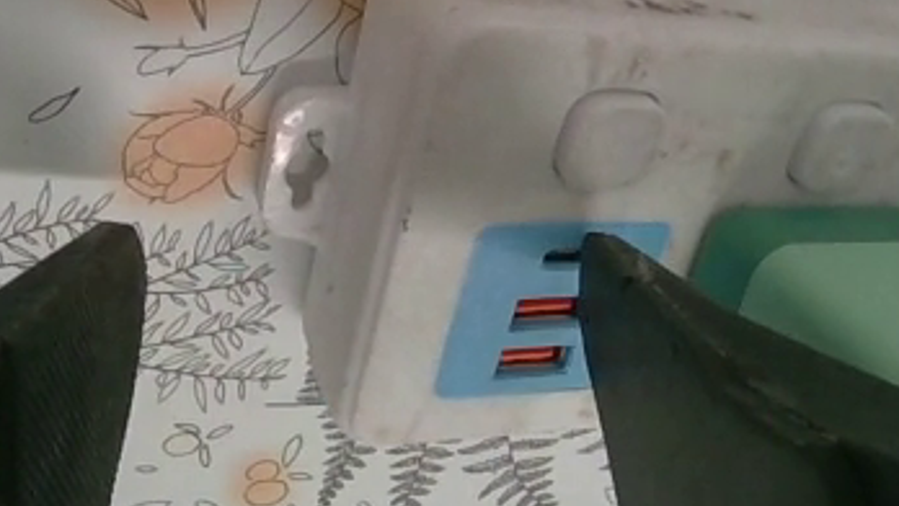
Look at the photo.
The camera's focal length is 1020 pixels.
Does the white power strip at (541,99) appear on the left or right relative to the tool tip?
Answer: To center on the white power strip at (541,99), the arm must translate right.
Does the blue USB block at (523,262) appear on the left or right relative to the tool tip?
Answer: To center on the blue USB block at (523,262), the arm must translate right.
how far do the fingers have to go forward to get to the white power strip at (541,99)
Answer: Moving straight along its axis, the tool tip reaches the level of the white power strip at (541,99) after 0.4 inches.
